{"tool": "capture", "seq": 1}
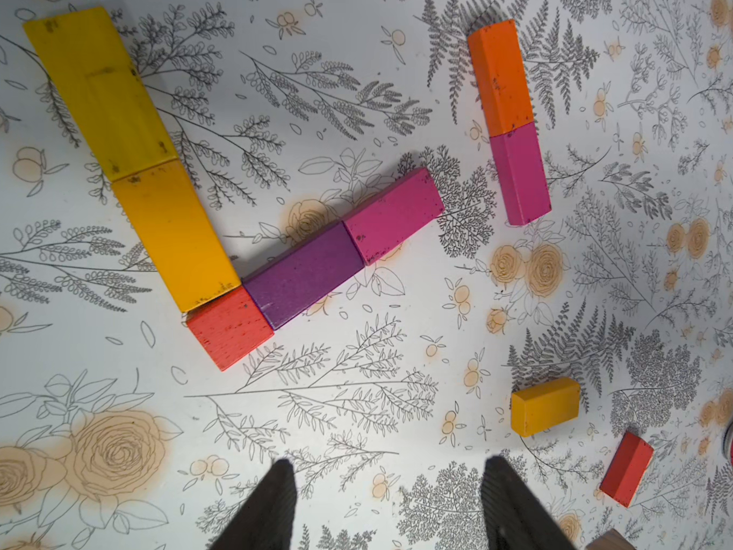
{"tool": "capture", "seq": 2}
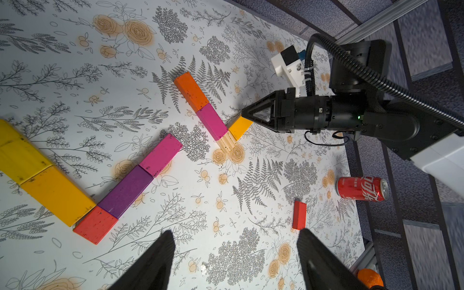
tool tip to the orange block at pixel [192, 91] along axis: 228 millimetres
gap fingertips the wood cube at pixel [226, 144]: 216 millimetres
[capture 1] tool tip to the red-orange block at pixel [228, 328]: 116 millimetres
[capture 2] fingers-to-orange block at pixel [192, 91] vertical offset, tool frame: 37 millimetres up
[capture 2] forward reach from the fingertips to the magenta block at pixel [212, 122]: 217 millimetres
